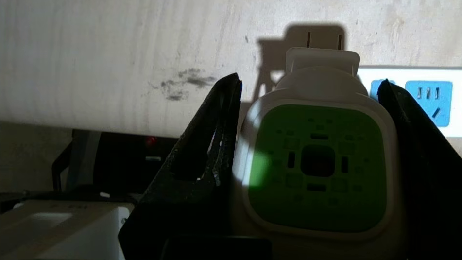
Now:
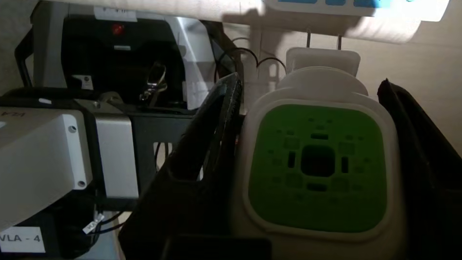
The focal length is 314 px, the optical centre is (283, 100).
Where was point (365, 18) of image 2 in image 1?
hidden
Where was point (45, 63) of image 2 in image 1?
[77, 177]
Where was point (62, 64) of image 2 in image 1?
[94, 177]
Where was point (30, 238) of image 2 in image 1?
out of view
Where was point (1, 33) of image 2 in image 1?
[46, 146]
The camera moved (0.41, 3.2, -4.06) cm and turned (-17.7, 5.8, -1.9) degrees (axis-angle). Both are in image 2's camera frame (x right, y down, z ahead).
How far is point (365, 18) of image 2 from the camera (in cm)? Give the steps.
Same point in image 1: hidden, so can't triangulate
Estimated depth ≈ 30.0 cm
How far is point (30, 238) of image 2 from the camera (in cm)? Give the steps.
Same point in image 1: out of view, so can't triangulate
Estimated depth ≈ 44.8 cm
